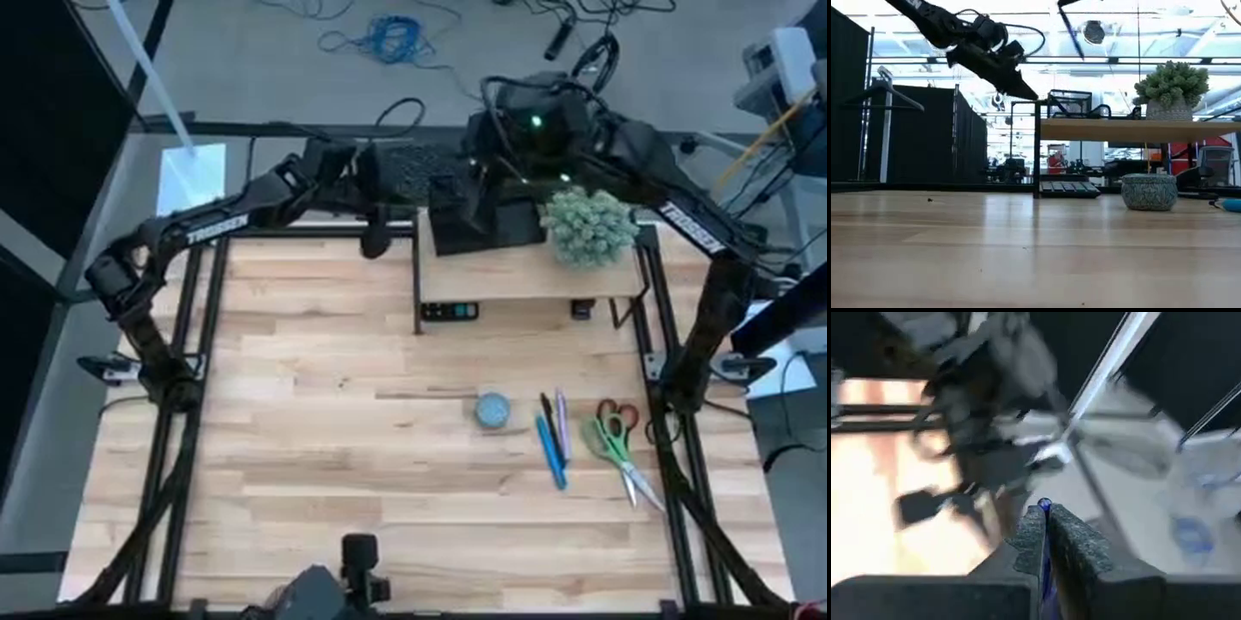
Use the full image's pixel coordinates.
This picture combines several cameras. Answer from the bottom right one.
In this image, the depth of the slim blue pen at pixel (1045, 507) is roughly 103 mm.
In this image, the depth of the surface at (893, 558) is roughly 461 mm.
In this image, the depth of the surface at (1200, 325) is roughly 2148 mm.
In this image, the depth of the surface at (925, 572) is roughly 466 mm.
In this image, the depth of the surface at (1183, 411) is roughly 2469 mm.
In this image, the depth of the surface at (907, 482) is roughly 558 mm.
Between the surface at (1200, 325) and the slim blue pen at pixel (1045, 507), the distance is 2614 mm.
